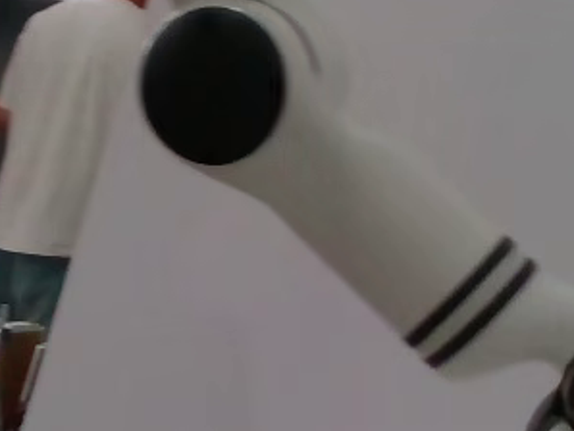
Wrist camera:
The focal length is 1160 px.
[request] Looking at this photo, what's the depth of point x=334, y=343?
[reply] 777 millimetres
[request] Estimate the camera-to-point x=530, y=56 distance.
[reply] 762 millimetres
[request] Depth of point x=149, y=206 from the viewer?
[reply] 799 millimetres
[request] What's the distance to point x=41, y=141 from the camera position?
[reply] 2195 millimetres
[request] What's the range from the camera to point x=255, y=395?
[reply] 784 millimetres
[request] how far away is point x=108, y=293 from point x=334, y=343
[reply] 158 millimetres
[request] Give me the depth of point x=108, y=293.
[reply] 802 millimetres
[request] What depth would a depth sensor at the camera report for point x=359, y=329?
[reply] 775 millimetres
